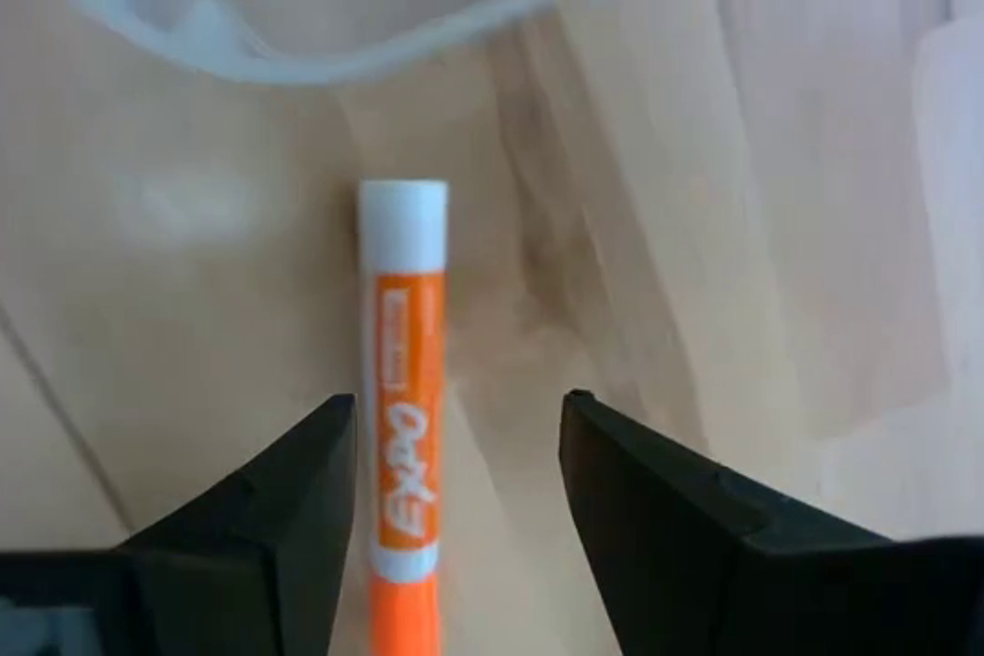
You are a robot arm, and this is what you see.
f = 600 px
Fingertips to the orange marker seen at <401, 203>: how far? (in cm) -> 4.6cm
